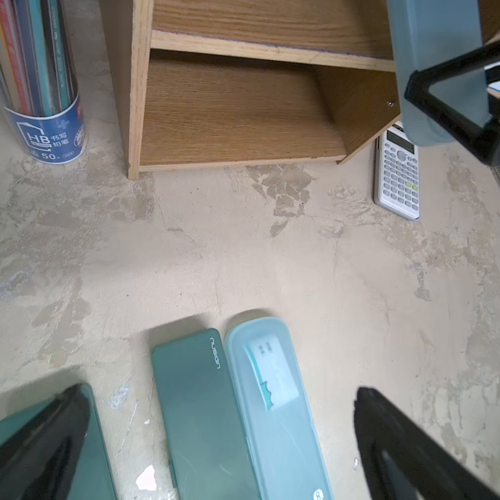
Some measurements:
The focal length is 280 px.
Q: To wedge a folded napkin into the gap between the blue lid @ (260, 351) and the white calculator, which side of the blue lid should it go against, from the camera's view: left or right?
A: right
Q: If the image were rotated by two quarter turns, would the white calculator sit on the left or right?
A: left
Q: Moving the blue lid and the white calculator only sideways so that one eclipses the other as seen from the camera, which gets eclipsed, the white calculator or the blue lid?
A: the white calculator
